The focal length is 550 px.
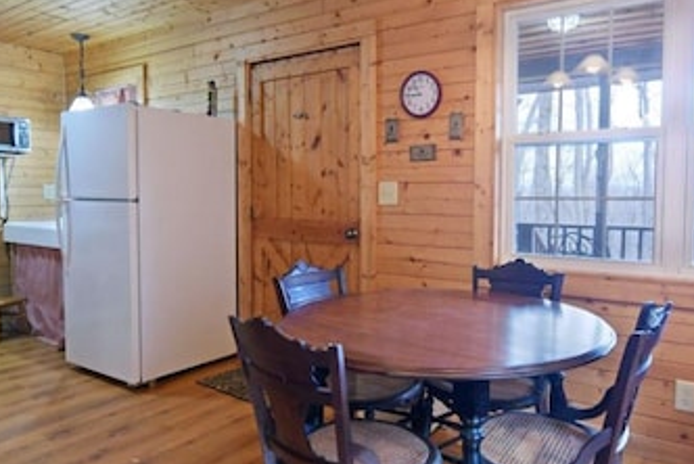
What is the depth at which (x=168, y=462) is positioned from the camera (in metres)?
2.51

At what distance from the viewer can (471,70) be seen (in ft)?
9.41

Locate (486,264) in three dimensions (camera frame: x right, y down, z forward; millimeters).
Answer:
(740, 169, 2859)

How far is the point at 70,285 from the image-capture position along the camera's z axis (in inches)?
150

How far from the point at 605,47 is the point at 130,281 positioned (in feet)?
9.55

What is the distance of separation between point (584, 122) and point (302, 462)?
210cm

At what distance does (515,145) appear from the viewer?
282cm

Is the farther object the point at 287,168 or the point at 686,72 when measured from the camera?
the point at 287,168

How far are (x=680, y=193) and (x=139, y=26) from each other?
4.04m

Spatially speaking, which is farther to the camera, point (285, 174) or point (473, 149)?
point (285, 174)

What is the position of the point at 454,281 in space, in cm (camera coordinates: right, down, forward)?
(60, 27, 298)

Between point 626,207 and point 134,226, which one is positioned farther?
point 134,226

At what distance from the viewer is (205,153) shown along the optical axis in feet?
12.3

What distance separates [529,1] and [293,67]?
1.61 meters

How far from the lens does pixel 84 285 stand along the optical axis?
3672mm

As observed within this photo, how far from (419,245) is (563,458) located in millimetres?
1711

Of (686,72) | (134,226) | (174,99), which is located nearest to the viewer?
(686,72)

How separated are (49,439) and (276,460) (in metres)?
1.76

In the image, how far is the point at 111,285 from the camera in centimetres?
347

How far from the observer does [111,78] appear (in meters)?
4.93

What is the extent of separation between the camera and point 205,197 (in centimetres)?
377

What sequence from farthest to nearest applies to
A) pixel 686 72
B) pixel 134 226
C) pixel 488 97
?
pixel 134 226 > pixel 488 97 > pixel 686 72

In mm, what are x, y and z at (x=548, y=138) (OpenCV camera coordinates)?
(1026, -472, 2719)
